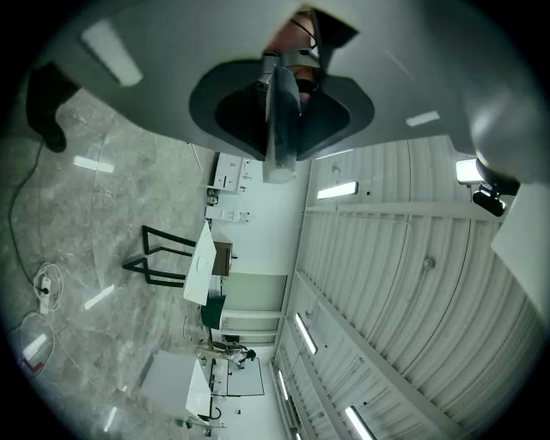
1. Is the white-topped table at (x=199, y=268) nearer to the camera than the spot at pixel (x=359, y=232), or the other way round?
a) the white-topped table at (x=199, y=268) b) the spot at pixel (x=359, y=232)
a) the white-topped table at (x=199, y=268)
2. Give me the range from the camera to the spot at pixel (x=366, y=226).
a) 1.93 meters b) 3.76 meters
a) 1.93 meters
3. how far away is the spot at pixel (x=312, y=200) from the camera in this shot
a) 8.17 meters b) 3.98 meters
b) 3.98 meters
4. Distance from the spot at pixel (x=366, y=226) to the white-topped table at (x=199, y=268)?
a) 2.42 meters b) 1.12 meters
a) 2.42 meters
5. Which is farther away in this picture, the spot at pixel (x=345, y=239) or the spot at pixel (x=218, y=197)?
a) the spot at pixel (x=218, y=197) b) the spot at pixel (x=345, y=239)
a) the spot at pixel (x=218, y=197)
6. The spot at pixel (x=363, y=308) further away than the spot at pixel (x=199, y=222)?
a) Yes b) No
b) No
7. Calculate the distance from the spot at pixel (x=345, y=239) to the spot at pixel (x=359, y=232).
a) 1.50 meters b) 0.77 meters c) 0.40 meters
c) 0.40 meters
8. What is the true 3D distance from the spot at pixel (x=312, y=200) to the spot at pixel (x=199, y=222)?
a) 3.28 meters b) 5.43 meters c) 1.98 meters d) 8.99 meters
a) 3.28 meters
